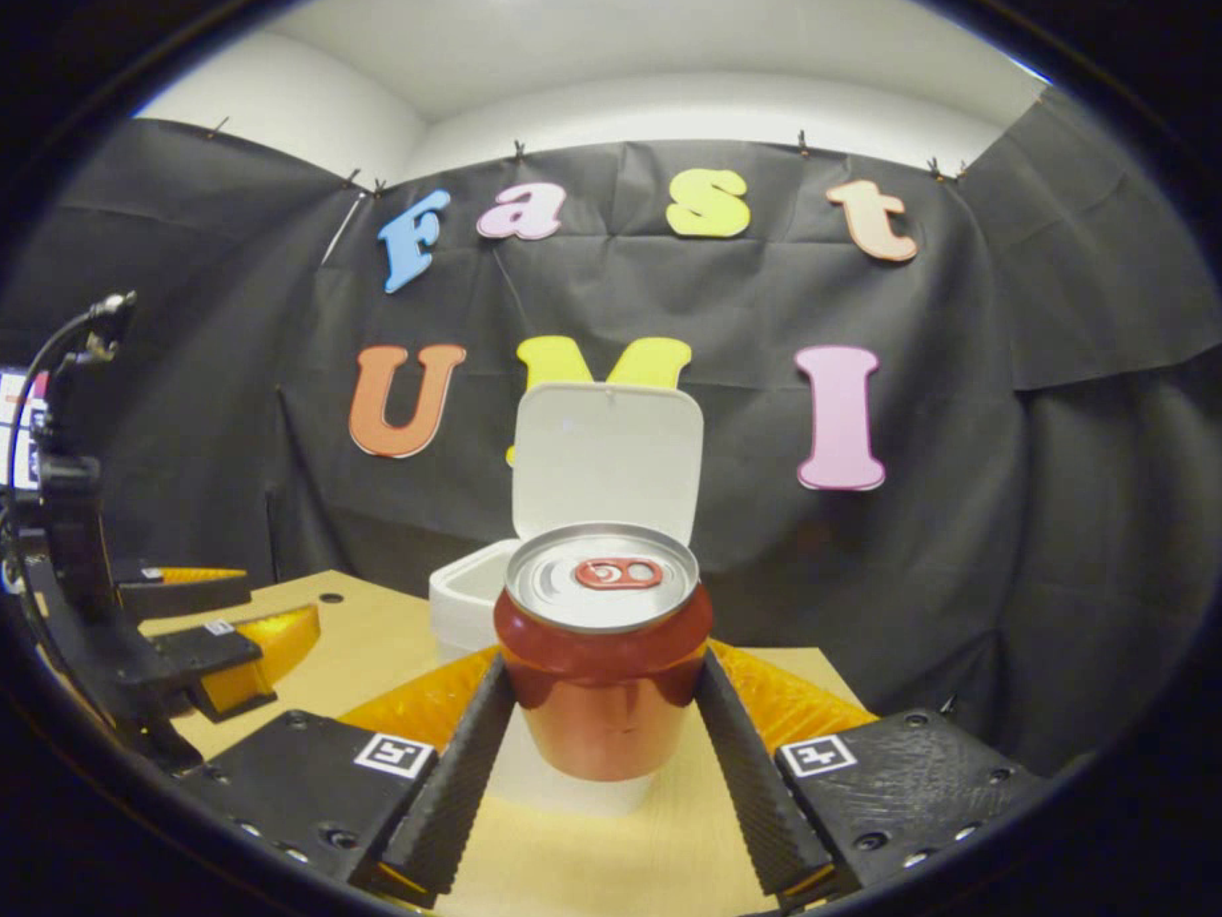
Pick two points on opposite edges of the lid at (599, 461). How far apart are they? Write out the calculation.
True span ≈ 19.1 cm
Edge pixels: (514, 458), (701, 465)
Span in pixels = √((701 - 514)² + (465 - 458)²) = 187 px
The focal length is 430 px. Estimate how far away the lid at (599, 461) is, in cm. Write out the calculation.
Distance from the camera = focal length · true span / span in pixels = 430 · 19.1 / 187 = 43.9 cm
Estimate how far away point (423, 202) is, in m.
0.965
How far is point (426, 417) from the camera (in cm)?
88.0
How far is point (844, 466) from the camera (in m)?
0.676
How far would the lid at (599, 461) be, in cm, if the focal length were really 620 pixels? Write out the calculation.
Distance from the camera = focal length · true span / span in pixels = 620 · 19.1 / 187 = 63.3 cm
